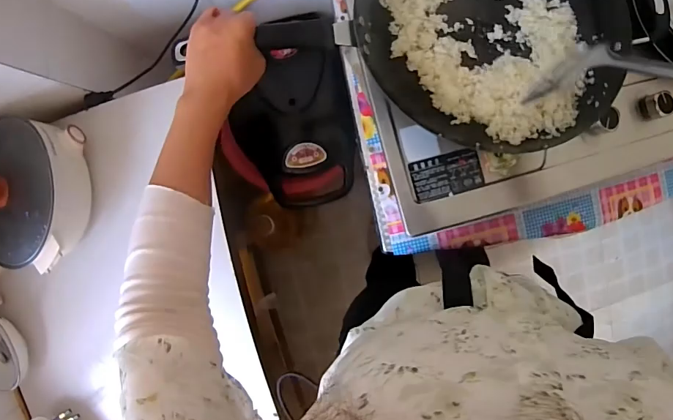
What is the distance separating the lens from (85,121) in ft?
2.26

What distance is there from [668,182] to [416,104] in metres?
0.54

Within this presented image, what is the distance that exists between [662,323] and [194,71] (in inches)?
63.34

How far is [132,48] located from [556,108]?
0.69 metres

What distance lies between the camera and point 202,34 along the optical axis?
40.9 cm

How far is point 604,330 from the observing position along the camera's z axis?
129.6 cm

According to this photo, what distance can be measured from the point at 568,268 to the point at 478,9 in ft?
3.47

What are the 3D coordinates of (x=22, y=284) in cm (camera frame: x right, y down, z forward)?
(-61.9, 16.1, 72.1)

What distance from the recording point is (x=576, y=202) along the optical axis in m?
0.70

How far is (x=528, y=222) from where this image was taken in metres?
0.71

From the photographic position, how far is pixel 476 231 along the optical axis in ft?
2.35

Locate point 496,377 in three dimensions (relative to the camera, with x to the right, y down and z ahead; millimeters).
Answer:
(90, 101, 242)

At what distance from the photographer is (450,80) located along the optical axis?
50.4 cm

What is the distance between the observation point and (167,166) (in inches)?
15.12

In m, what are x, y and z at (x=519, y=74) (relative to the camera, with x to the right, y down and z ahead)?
(0.217, -0.161, 0.492)

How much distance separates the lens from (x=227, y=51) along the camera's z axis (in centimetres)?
40.1
